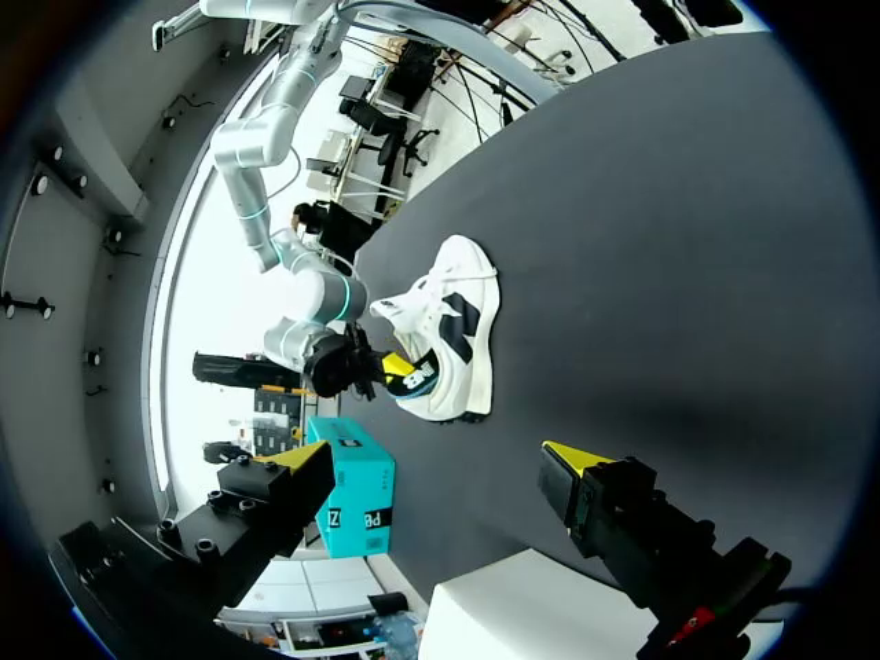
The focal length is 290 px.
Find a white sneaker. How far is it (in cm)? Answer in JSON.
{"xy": [442, 319], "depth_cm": 38.2}
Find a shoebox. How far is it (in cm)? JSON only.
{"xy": [352, 519], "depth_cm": 55.9}
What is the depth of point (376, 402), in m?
0.775
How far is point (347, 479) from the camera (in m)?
0.560
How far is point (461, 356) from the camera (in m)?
0.382
